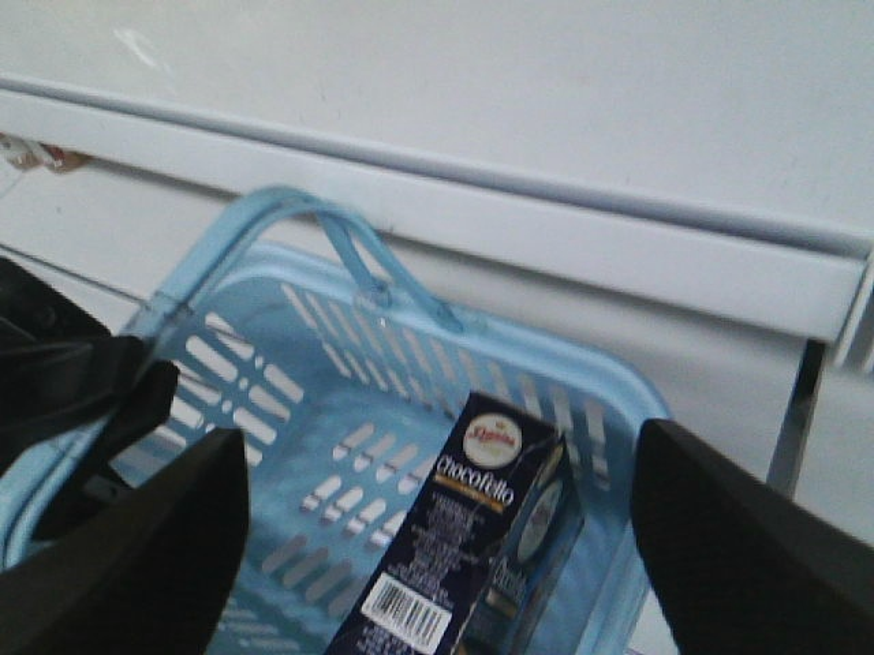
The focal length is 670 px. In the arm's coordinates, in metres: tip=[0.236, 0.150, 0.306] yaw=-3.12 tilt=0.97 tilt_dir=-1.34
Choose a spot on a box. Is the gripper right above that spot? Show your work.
Box: pixel (462, 580)
Spot straight below the gripper: (487, 534)
Gap right in the image ~ -0.028 m
Gap up in the image ~ 0.007 m (as if seen from straight overhead; perspective puts the point's pixel below the landing spot)
Image right, in the arm's axes = (cos(yaw), sin(yaw)) = (cos(-3.12), sin(-3.12)) = (-1.000, -0.022)
Image up, in the arm's axes = (-sin(yaw), cos(yaw)) = (0.022, -1.000)
Move = gap right * image right + gap up * image up = -0.028 * (-1.000, -0.022) + 0.007 * (0.022, -1.000) = (0.028, -0.006) m
New position = tip + move = (0.236, 0.150) + (0.028, -0.006) = (0.264, 0.144) m
Length of the move = sqrt(0.028**2 + (-0.006)**2) = 0.029 m
Lined up (within 0.02 m)? 0.029 >= 0.02, so no
